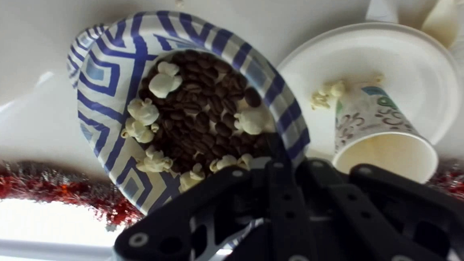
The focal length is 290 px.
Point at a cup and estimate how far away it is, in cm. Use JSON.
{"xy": [392, 144], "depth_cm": 32.7}
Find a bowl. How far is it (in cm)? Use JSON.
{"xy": [116, 49], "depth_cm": 16.4}
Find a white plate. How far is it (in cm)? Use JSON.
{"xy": [362, 49], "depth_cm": 32.0}
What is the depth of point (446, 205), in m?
0.10
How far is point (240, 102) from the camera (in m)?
0.17
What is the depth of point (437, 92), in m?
0.33
